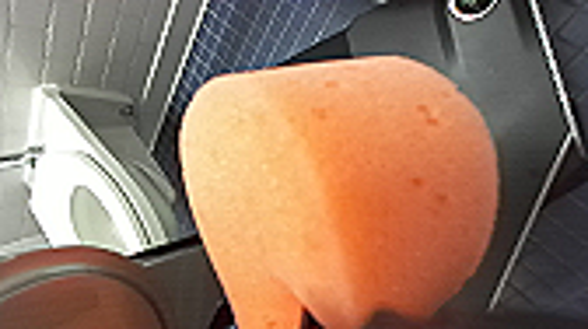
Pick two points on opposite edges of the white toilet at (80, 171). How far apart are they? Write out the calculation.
Real span ≈ 34.8 cm
Opposite edges: (33, 171), (159, 171)
Span in the image = 159 - 33 = 126 px
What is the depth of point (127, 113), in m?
1.08
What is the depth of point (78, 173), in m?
0.79
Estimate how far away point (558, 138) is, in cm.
34.5
